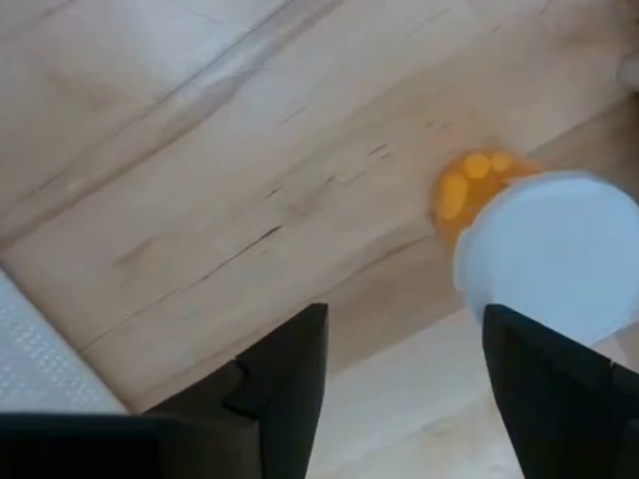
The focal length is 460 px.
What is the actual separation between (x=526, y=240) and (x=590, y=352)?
0.035m

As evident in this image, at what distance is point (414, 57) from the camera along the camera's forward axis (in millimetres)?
150

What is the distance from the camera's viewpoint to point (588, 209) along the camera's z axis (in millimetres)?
99

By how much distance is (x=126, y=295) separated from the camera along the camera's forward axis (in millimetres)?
188

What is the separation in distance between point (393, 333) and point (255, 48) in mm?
118

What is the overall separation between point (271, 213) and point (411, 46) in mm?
76

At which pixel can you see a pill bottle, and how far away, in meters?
[554,258], 0.103 meters

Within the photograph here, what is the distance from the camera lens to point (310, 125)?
16.0 cm

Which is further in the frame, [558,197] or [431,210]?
[431,210]

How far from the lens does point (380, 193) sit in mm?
167

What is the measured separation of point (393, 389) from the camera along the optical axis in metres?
0.196

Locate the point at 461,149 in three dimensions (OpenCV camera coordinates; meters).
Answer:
(0.050, -0.032, 0.160)

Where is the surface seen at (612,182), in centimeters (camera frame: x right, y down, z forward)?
(10.8, -2.1, 16.0)

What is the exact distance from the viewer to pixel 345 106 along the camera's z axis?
15.7 centimetres

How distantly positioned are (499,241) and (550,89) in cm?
8.0

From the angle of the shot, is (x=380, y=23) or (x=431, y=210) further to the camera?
(x=431, y=210)

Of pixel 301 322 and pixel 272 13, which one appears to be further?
pixel 272 13

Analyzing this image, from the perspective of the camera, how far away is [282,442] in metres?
0.070
